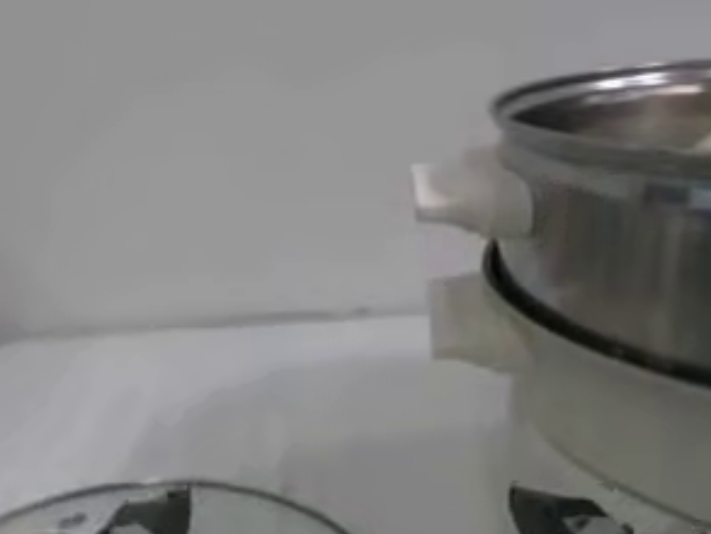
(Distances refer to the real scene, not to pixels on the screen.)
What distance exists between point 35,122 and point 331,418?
0.350 meters

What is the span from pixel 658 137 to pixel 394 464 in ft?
0.783

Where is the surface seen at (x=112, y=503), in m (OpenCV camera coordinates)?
(-0.141, 0.137, 0.448)

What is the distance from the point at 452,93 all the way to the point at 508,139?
343mm

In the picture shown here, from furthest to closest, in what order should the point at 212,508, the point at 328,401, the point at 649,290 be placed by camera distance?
the point at 328,401, the point at 212,508, the point at 649,290

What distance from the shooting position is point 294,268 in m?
0.696

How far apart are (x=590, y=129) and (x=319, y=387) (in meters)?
0.268

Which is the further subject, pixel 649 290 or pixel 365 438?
pixel 365 438

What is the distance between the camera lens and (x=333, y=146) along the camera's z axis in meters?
0.663

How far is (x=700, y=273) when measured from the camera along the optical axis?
246 mm

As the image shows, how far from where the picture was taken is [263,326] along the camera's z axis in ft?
2.291

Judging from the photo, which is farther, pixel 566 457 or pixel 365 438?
pixel 365 438

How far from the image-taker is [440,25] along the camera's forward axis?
635 mm

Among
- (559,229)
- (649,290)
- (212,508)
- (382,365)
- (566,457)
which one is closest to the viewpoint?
(649,290)

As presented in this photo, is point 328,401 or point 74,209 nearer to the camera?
point 328,401

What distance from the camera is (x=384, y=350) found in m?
0.636

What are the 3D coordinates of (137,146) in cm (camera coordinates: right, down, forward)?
(-18.2, -9.9, 65.8)

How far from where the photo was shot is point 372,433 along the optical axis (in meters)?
0.519

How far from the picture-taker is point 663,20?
637 millimetres

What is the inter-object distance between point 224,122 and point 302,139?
0.065 m

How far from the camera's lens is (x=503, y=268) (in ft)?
1.161

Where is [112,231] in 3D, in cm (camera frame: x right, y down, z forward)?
(-21.0, -3.0, 68.0)
